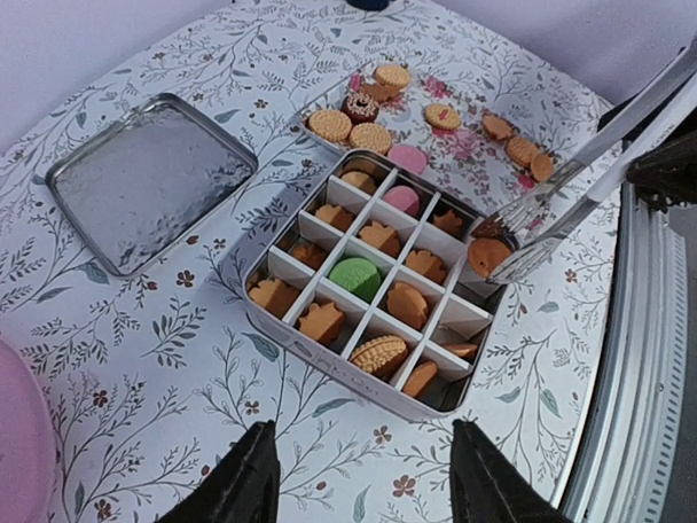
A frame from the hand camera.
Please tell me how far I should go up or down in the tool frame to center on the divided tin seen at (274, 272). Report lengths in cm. 6.3cm down
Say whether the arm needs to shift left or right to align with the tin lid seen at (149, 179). left
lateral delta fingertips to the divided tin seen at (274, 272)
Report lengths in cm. 7.0cm left
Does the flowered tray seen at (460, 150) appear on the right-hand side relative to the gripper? yes
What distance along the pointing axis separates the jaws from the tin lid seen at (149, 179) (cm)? 28.5cm
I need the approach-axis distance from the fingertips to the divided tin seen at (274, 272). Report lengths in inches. 7.8in
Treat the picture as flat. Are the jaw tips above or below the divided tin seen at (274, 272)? below
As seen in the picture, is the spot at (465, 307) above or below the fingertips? above
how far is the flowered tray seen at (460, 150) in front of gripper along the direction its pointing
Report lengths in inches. 15.6in
